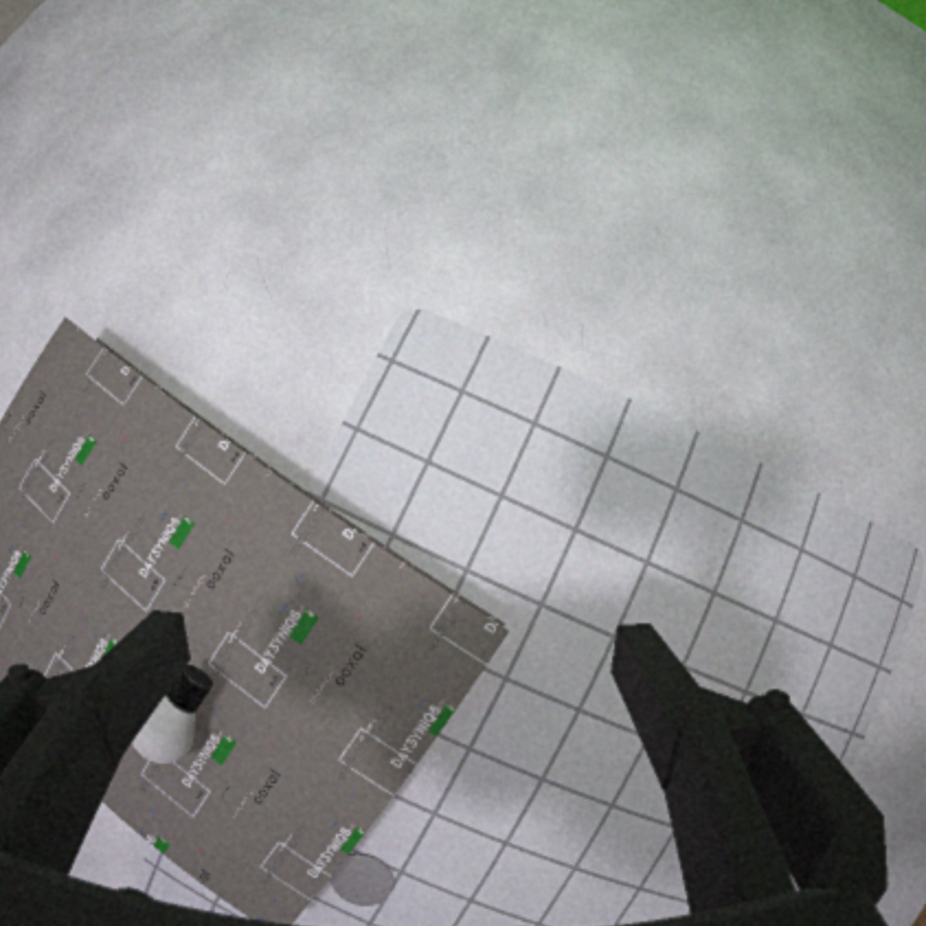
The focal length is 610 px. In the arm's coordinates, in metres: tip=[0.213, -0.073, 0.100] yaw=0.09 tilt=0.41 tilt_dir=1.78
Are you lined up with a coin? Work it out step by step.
Coin: pixel (363, 881)
Where the gripper would land: (420, 625)
Offset right in the image ≈ -0.024 m
Offset up in the image ≈ -0.108 m
Image right, in the arm's axes = (cos(yaw), sin(yaw)) = (cos(0.09), sin(0.09)) = (0.996, 0.090)
Image up, in the arm's axes = (-sin(yaw), cos(yaw)) = (-0.090, 0.996)
Move = offset right * image right + offset up * image up = -0.024 * (0.996, 0.090) + (-0.108) * (-0.090, 0.996) = (-0.014, -0.110) m
Target = tip + move = (0.213, -0.073) + (-0.014, -0.110) = (0.199, -0.183) m
Distance to move = sqrt((-0.014)^2 + (-0.110)^2) = 0.111 m
Lined up (within 0.02 m)? 0.111 >= 0.02, so no
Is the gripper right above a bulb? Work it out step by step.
Bulb: pixel (174, 718)
Where the gripper would land: (420, 625)
Offset right in the image ≈ -0.077 m
Offset up in the image ≈ -0.034 m
Image right, in the arm's axes = (cos(yaw), sin(yaw)) = (cos(0.09), sin(0.09)) = (0.996, 0.090)
Image up, in the arm's axes = (-sin(yaw), cos(yaw)) = (-0.090, 0.996)
Move = offset right * image right + offset up * image up = -0.077 * (0.996, 0.090) + (-0.034) * (-0.090, 0.996) = (-0.074, -0.041) m
Target = tip + move = (0.213, -0.073) + (-0.074, -0.041) = (0.139, -0.114) m
Distance to move = sqrt((-0.074)^2 + (-0.041)^2) = 0.085 m
Lined up (within 0.02 m)? 0.085 >= 0.02, so no
